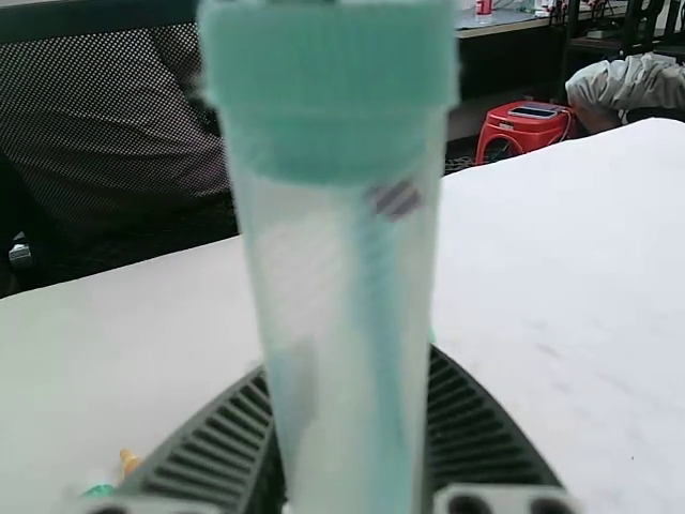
Could you check if the teal cap seen at (331,134) is closer to the camera than 180 mm? True or false? True.
whats closer to the camera the red stool seen at (524,122) or the point at (256,420) The point at (256,420).
how far away is the point at (451,347) from the camera in this shot 315 mm.
In this picture, how far from the camera is the point at (665,64)? 1552 mm.
Estimate the real-world distance between the teal cap seen at (331,134) and the point at (665,64). 1878 mm.
